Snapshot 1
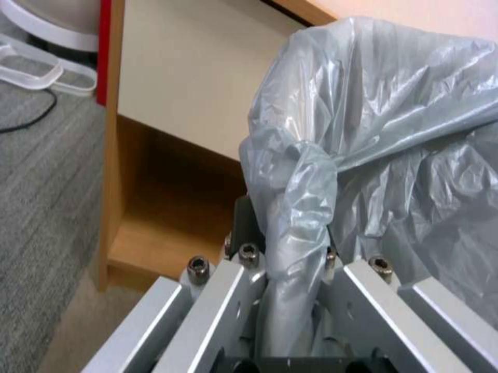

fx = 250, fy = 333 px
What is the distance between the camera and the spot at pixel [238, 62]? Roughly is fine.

11 in

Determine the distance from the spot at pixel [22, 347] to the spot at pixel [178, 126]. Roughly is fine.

13 in

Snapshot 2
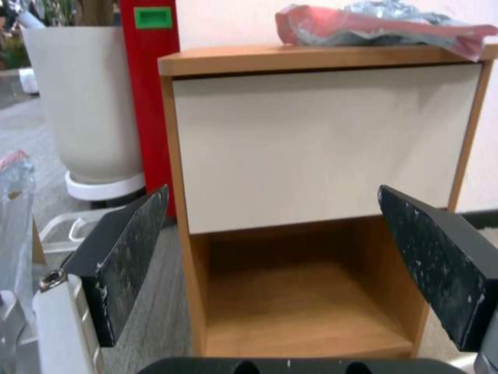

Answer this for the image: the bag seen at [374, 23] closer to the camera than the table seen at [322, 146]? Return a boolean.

true

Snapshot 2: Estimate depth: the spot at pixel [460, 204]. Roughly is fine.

31 in

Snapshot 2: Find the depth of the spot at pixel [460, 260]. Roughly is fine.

3 in

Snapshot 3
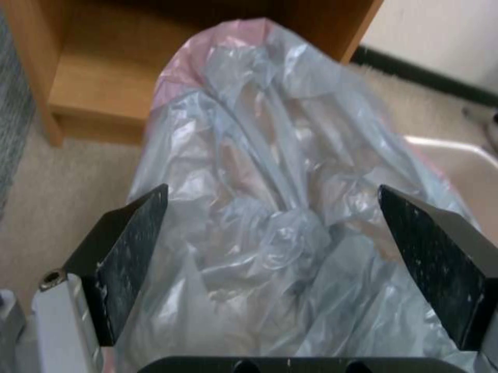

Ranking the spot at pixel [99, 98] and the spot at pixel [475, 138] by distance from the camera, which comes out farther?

the spot at pixel [475, 138]

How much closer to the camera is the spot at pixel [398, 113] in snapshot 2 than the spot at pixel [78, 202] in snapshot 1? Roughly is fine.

10 in

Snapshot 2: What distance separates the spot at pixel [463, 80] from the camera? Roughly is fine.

11 in

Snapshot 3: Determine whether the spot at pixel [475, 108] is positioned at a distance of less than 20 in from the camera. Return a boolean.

false

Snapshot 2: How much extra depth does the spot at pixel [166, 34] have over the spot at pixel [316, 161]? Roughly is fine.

15 in

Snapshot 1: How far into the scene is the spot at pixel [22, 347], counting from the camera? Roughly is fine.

14 in

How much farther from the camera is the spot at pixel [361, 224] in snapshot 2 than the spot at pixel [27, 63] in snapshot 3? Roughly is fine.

13 in

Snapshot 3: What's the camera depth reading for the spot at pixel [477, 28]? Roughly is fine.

31 in

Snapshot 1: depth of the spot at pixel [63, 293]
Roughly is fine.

17 in

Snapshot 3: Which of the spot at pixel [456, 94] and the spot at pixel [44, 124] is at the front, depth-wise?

the spot at pixel [44, 124]

